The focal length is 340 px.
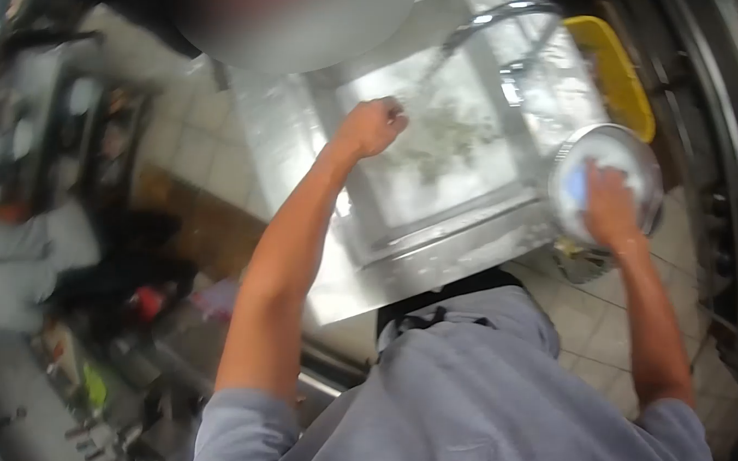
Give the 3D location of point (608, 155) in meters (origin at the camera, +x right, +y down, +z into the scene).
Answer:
(0.377, -0.118, 0.425)

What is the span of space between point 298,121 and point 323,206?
286mm

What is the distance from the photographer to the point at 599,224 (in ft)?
1.288

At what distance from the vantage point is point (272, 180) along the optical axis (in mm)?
648

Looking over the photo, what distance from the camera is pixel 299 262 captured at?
1.198ft

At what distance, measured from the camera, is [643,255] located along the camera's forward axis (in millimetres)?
324

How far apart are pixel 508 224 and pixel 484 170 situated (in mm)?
274

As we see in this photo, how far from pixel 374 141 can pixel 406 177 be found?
392 mm

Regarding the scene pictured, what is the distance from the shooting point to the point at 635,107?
68.5 cm

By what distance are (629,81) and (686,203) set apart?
92.0 cm

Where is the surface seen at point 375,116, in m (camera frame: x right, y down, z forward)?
(0.008, -0.170, 0.481)

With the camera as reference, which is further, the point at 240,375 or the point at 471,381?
the point at 471,381

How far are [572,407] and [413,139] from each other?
71.1 cm

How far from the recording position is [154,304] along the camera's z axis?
5.031ft

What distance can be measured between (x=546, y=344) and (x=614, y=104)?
0.789 m

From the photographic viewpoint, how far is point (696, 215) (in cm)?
98.3

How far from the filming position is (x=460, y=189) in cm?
80.9

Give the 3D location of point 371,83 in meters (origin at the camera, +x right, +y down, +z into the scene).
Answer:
(-0.001, -0.377, 0.812)

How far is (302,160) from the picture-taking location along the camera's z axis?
64.2cm
